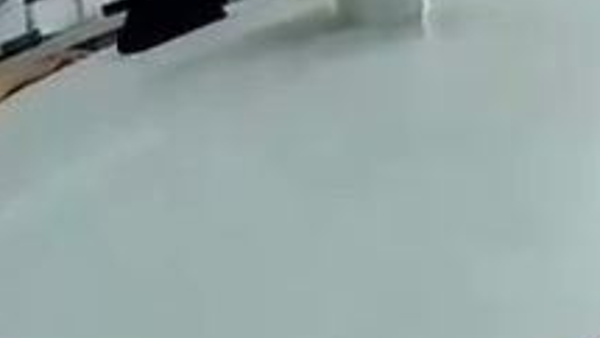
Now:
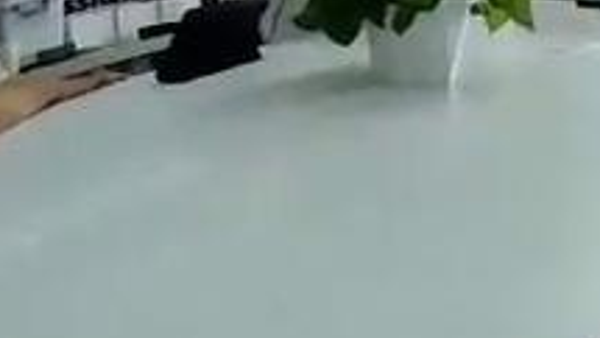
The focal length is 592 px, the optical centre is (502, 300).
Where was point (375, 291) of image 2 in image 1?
[354, 250]
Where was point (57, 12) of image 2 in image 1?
[17, 2]
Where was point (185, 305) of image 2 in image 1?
[146, 289]
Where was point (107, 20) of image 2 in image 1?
[70, 3]
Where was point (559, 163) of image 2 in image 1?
[548, 91]
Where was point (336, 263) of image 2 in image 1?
[309, 222]
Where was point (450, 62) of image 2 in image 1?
out of view
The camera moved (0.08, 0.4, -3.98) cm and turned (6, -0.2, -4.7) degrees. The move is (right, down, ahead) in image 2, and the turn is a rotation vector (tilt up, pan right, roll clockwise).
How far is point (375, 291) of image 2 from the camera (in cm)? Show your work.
Same point in image 1: (354, 250)
Lens distortion: small
Without the rotation = (354, 250) rotated by (-6, 0.2, 4.7) degrees = (359, 300)
Shift in x = 359 - 375 = -16 px
Pixels from centre = 359 - 502 = -143 px
Depth = (focal length * move right - pixels from centre * move ahead) / shift = (592 * 0.08 - (-143) * (-3.98)) / (-16) = (47.36 - 569.14) / (-16) = -521.78 / (-16) = 32.6 cm
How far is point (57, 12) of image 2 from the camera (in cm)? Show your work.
Same point in image 1: (17, 2)
Lens distortion: too large to triangulate
Depth by eye ~ 152.0 cm
